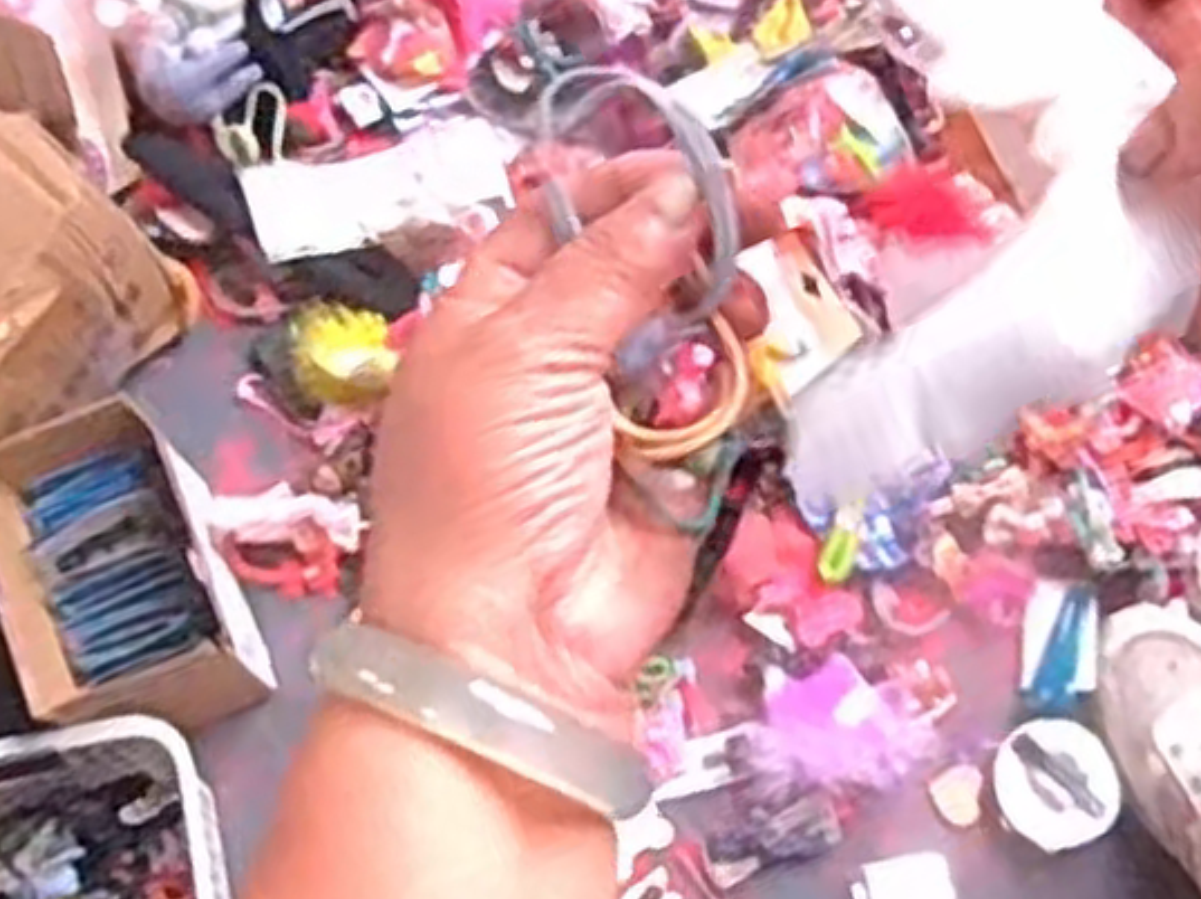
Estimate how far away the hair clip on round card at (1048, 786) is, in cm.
78.7
